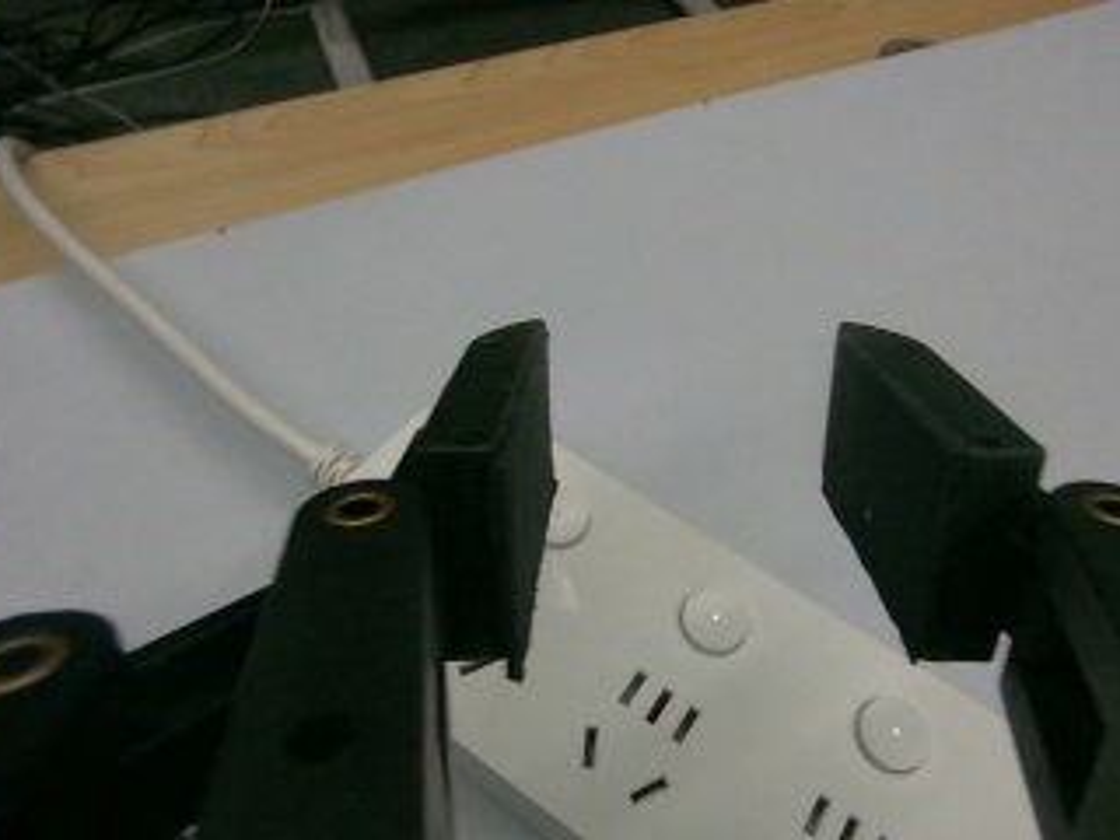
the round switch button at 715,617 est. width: 1.5 cm
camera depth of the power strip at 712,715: 15.4 cm
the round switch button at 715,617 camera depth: 16.6 cm
